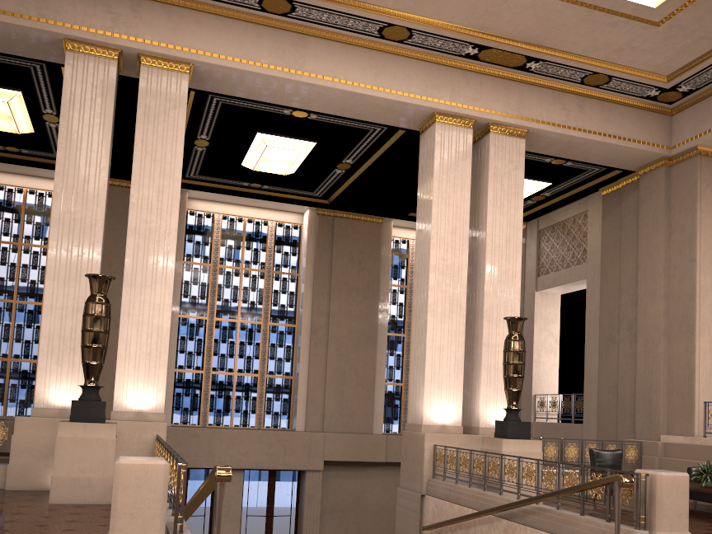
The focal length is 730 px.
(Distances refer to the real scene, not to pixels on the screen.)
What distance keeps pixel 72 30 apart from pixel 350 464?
11805mm

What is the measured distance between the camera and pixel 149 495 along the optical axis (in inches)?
207

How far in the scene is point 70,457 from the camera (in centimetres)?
849

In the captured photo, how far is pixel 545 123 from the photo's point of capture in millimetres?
13071

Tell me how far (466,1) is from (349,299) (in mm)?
9073

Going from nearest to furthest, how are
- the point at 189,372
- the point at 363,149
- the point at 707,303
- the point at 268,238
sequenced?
the point at 707,303 < the point at 363,149 < the point at 189,372 < the point at 268,238

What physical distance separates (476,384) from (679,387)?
3.89 metres

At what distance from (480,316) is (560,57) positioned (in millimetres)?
4476

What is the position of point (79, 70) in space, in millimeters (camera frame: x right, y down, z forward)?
(-3965, -2792, 10943)

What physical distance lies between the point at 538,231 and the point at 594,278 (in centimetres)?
291

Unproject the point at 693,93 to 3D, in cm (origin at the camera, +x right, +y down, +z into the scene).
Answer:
(607, -310, 1330)

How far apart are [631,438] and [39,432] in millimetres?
10601

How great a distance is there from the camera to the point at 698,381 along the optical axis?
41.2 feet

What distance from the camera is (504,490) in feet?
29.6

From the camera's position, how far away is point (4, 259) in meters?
17.0

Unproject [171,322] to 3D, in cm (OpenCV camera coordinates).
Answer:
(-436, 133, 1728)

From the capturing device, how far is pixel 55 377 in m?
10.1

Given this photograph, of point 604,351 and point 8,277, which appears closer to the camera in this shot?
point 604,351

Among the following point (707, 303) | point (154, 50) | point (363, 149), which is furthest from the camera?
point (363, 149)

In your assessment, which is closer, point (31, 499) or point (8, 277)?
point (31, 499)

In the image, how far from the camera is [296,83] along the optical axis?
11882 mm

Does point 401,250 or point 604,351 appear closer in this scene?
point 604,351

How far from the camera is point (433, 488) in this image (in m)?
10.9
